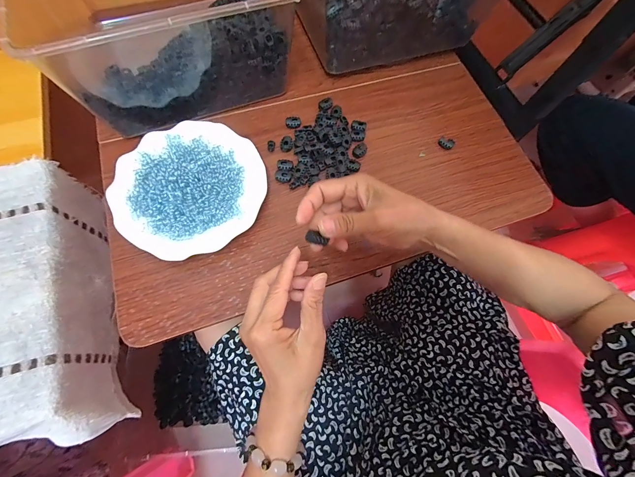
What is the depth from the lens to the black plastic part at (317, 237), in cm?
25.7
